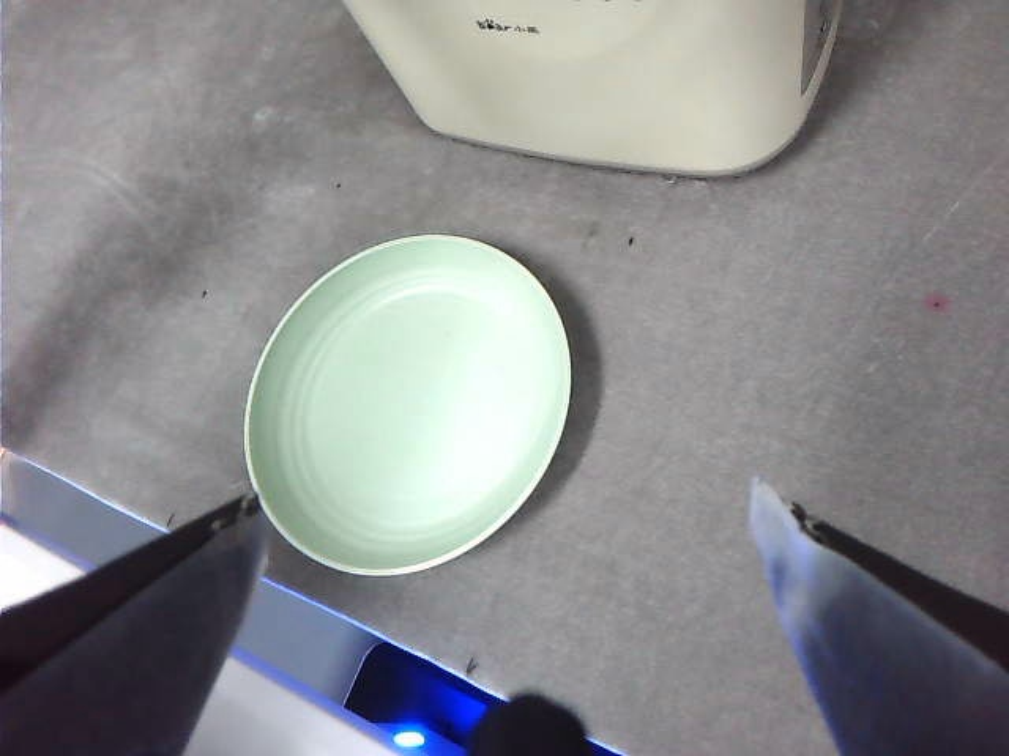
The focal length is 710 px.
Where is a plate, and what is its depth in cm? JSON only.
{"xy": [410, 394], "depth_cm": 41.6}
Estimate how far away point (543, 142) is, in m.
0.420
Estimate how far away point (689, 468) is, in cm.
36.0
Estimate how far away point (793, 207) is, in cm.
38.9
